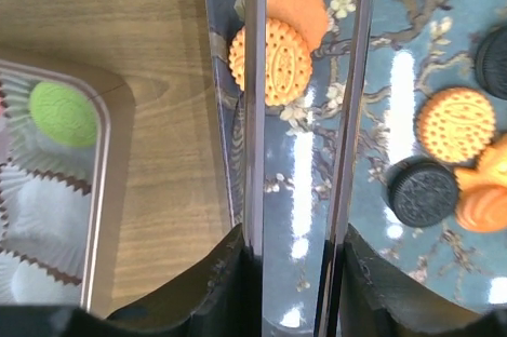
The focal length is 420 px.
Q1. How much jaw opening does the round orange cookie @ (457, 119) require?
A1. 4.7 cm.

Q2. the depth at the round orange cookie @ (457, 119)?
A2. 26.4 cm.

